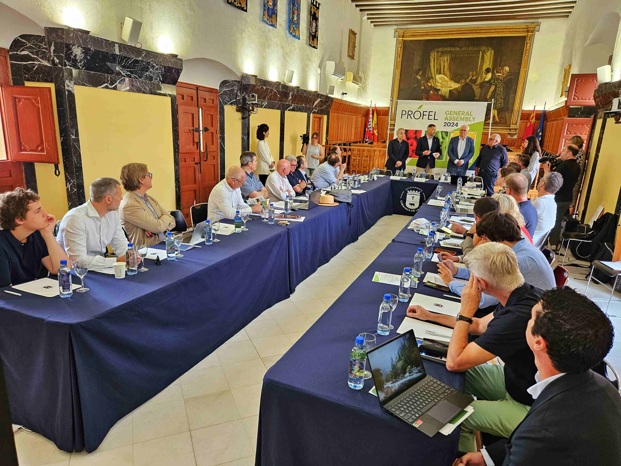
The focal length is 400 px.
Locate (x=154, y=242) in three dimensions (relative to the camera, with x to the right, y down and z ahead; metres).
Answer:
(-1.44, 0.09, 3.65)

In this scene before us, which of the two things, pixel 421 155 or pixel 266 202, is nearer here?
pixel 266 202

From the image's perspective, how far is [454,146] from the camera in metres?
8.09

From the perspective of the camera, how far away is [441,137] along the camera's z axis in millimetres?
9547

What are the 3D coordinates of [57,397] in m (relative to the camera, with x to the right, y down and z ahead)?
(-1.30, 0.85, 2.03)

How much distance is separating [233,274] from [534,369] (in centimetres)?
215

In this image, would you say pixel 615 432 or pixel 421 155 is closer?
pixel 615 432

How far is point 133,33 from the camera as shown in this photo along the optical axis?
4672mm

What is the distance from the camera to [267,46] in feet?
25.9

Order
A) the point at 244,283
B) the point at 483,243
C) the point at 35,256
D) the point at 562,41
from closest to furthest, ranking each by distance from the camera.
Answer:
the point at 483,243 → the point at 35,256 → the point at 244,283 → the point at 562,41

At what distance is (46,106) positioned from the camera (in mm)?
4086

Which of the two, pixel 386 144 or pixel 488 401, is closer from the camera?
pixel 488 401

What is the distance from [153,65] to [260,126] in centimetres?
267

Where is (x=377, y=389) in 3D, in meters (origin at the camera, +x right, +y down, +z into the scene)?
(0.25, 0.58, 1.47)

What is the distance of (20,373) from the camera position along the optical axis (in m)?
2.10

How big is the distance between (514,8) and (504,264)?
39.6 ft

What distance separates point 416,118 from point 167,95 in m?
6.12

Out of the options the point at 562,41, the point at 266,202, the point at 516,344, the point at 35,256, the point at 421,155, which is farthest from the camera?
the point at 562,41

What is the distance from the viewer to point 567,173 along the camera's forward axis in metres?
6.14

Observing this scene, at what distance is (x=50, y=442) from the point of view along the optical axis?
2.13 m

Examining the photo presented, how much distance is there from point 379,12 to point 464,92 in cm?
390

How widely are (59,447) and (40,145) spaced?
333 cm

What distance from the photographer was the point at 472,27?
12.9m
